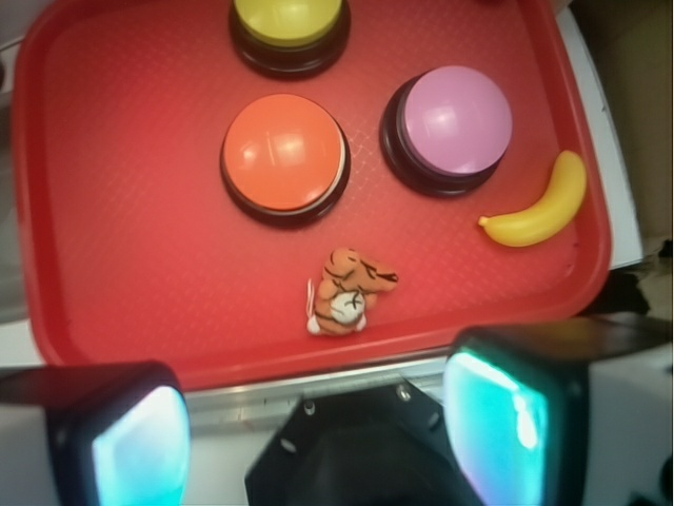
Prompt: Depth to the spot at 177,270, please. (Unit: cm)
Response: About 23.6 centimetres

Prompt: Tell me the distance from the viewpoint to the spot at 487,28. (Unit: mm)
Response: About 257 millimetres

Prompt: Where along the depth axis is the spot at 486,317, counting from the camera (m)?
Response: About 0.234 metres

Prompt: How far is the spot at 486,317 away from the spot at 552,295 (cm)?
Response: About 5.5 centimetres

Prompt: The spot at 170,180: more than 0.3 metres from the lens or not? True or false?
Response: False

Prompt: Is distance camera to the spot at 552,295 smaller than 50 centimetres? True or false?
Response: True

